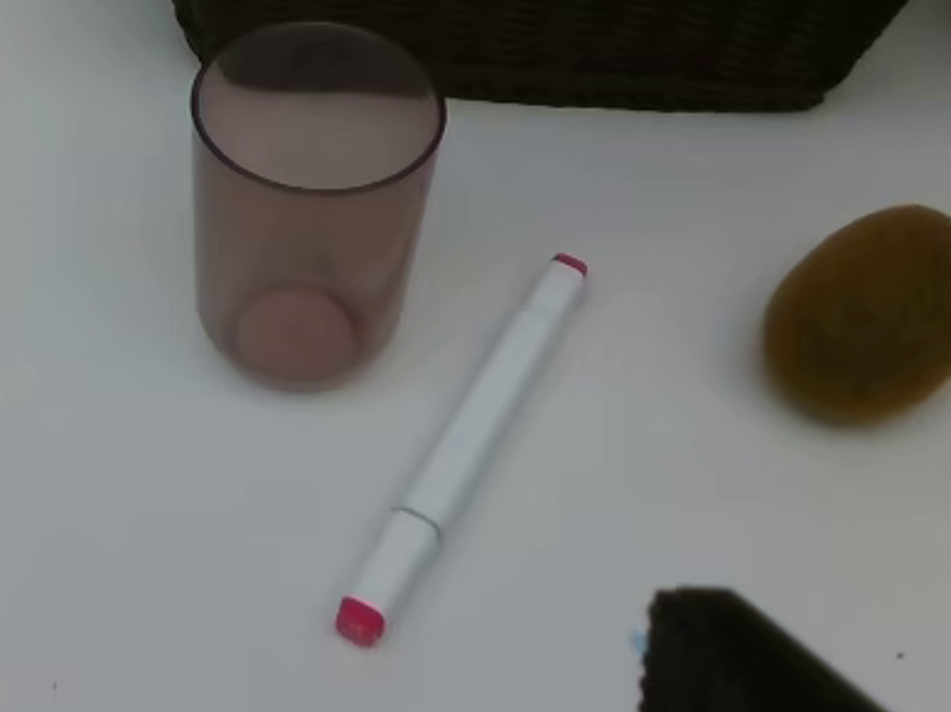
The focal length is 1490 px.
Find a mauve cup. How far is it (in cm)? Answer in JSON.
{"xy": [318, 119], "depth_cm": 43.3}
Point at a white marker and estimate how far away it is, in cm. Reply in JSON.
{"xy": [421, 519], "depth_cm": 43.7}
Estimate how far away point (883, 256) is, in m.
0.463
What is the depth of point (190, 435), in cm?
46.8
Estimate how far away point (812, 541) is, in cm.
45.5
